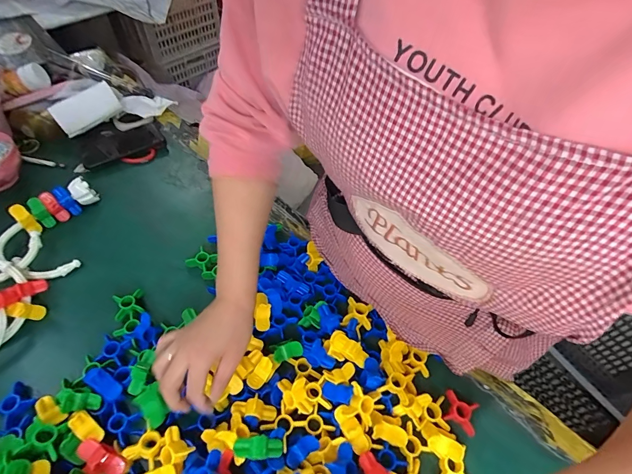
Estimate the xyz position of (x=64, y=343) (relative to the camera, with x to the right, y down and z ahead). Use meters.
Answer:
(-0.377, 0.160, 0.514)

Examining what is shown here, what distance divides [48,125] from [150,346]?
0.572 meters

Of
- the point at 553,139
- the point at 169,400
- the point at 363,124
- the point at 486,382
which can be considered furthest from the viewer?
the point at 486,382

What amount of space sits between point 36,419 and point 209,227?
38.5 centimetres

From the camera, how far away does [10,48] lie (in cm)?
75.9

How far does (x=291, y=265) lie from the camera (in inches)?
22.52

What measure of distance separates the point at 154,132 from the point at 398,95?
0.717m

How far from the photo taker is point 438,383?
0.478 m

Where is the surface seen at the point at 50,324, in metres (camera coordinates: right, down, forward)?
(-0.389, 0.128, 0.502)

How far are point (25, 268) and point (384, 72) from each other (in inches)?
23.44

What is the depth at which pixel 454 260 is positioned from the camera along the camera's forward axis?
0.775 feet

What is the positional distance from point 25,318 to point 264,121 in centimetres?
44.6

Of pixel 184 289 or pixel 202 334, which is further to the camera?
pixel 184 289

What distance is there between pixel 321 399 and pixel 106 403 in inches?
10.49

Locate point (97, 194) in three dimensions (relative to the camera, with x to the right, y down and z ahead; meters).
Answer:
(-0.403, -0.077, 0.634)

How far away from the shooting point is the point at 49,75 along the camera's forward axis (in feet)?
2.660

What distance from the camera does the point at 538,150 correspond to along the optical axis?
16.2cm

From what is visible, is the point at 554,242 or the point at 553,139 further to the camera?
the point at 554,242

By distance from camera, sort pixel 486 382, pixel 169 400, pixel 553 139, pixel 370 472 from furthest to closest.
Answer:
pixel 486 382 → pixel 370 472 → pixel 169 400 → pixel 553 139

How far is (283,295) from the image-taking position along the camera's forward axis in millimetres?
531

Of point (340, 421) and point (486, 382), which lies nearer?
point (340, 421)

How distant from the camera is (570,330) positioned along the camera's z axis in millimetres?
220

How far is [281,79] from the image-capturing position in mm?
257
